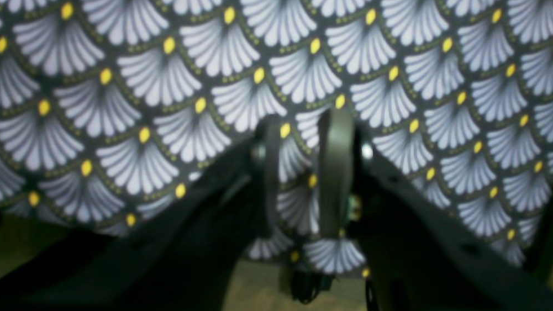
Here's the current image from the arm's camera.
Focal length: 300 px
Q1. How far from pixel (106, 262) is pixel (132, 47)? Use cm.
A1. 10.1 cm.

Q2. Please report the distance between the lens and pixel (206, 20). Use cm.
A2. 13.2 cm.

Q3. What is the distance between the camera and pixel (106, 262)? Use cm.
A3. 6.2 cm.

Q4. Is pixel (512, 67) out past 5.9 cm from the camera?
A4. Yes.

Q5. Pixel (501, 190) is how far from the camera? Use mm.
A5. 153 mm.

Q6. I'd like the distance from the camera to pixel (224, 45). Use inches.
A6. 5.3 in.

